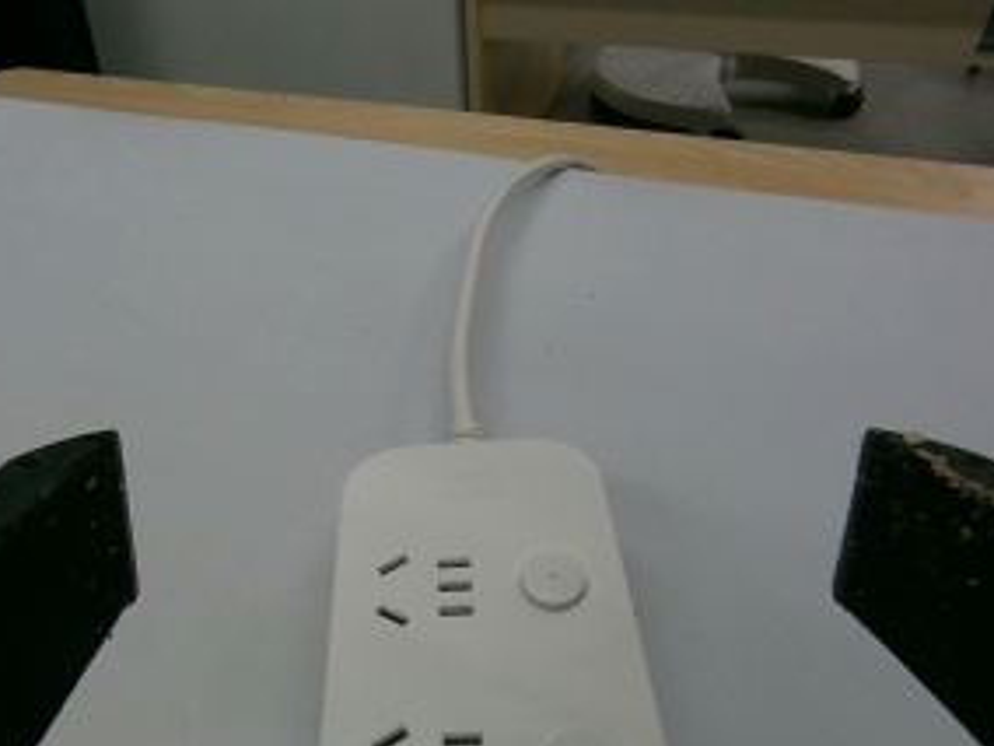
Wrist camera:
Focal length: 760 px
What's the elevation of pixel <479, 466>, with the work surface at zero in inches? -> 1.2 in
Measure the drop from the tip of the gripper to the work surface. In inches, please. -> 3.7 in
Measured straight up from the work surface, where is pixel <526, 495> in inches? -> 1.2 in
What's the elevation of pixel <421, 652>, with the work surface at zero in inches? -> 1.2 in
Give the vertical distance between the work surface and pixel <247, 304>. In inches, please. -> 0.0 in
